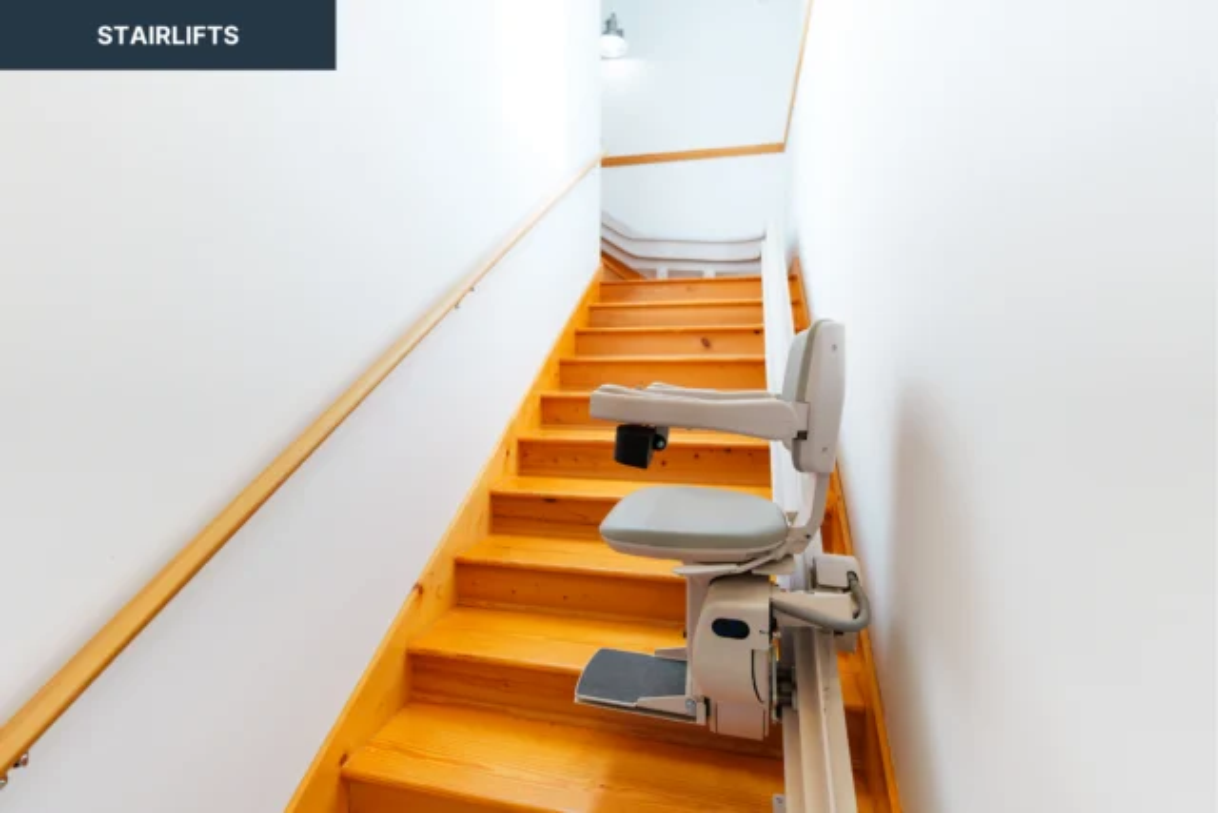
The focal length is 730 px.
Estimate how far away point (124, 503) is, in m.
1.167
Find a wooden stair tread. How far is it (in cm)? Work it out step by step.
Position in the image: (594, 488)
Endpoints: (493, 486), (771, 492)
Size in the image = √((771 - 493)² + (492 - 486)²) = 278 px
Actual size ≈ 91.8 cm
Depth = focal length · actual size / size in the image = 730 · 91.8 / 278 = 241.1 cm
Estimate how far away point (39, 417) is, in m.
1.065
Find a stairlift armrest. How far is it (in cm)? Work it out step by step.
Position in the image: (701, 410)
Endpoints: (592, 400), (805, 419)
Size in the image = √((805 - 592)² + (419 - 400)²) = 214 px
Actual size ≈ 41.2 cm
Depth = focal length · actual size / size in the image = 730 · 41.2 / 214 = 140.5 cm
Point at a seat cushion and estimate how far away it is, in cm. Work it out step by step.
Position in the image: (693, 524)
Endpoints: (602, 522), (785, 526)
Size in the image = √((785 - 602)² + (526 - 522)²) = 183 px
Actual size ≈ 35.8 cm
Depth = focal length · actual size / size in the image = 730 · 35.8 / 183 = 142.8 cm
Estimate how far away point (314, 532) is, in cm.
154.3
